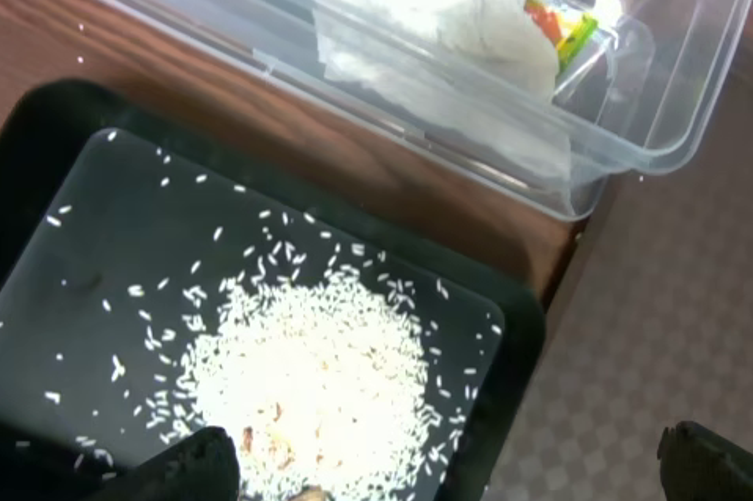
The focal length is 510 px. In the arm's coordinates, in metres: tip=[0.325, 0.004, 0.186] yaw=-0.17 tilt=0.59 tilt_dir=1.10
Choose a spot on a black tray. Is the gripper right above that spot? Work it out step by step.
Black tray: at (21, 482)
Where the gripper would land: (374, 367)
Error right in the image ≈ -0.168 m
Error up in the image ≈ -0.053 m
Image right, in the arm's axes = (cos(yaw), sin(yaw)) = (cos(-0.17), sin(-0.17)) = (0.986, -0.169)
Image up, in the arm's axes = (-sin(yaw), cos(yaw)) = (0.169, 0.986)
Move = error right × image right + error up × image up = -0.168 × (0.986, -0.169) + (-0.053) × (0.169, 0.986) = (-0.175, -0.024) m
New position = tip + move = (0.325, 0.004) + (-0.175, -0.024) = (0.150, -0.020) m
Length of the move = √((-0.175)² + (-0.024)²) = 0.177 m
Lined up (within 0.02 m)? 0.177 ≥ 0.02, so no
